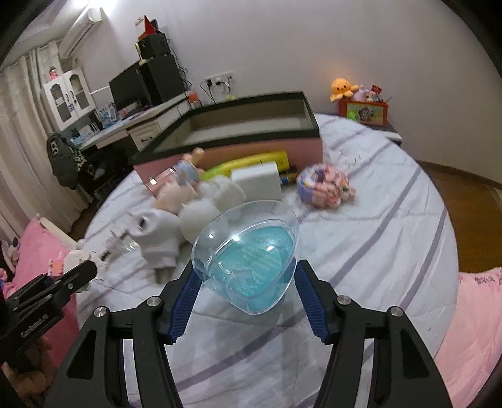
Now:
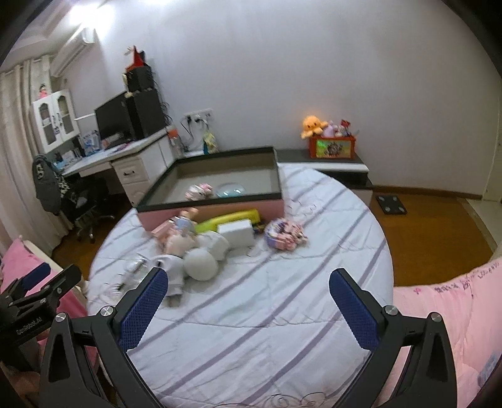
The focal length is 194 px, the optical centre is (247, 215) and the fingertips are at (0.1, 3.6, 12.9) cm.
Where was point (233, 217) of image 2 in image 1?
[252, 161]
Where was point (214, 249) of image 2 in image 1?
[221, 200]
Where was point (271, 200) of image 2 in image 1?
[304, 139]
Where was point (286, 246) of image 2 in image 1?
[328, 201]
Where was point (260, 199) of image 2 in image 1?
[290, 137]
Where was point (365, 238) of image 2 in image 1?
[426, 201]
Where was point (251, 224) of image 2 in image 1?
[278, 170]
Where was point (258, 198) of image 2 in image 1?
[286, 135]
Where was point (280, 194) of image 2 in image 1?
[316, 132]
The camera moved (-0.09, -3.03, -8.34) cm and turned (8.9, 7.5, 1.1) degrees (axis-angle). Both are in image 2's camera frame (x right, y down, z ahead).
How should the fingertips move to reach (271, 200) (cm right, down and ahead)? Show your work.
Match in image 1: (304, 139)
Lens distortion: too large to triangulate
Depth by eye ≈ 30.1 cm
Right of the camera = (x - centre x) * depth / focal length = (271 - 247) * 30.1 / 194 = 3.7 cm
Down from the camera = (y - centre y) * depth / focal length = (200 - 215) * 30.1 / 194 = -2.3 cm
Offset = (right, down, depth) - fingertips = (3.7, -2.3, 30.1) - (0.1, 3.6, 12.9) = (3.6, -5.9, 17.2) cm
Is that point where the fingertips would close? no
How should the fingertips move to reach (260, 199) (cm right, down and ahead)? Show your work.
Match in image 1: (290, 137)
Lens distortion: too large to triangulate
Depth by eye ≈ 30.0 cm
Right of the camera = (x - centre x) * depth / focal length = (260 - 247) * 30.0 / 194 = 2.0 cm
Down from the camera = (y - centre y) * depth / focal length = (199 - 215) * 30.0 / 194 = -2.5 cm
Offset = (right, down, depth) - fingertips = (2.0, -2.5, 30.0) - (0.1, 3.6, 12.9) = (1.9, -6.1, 17.1) cm
Is that point where the fingertips would close? no
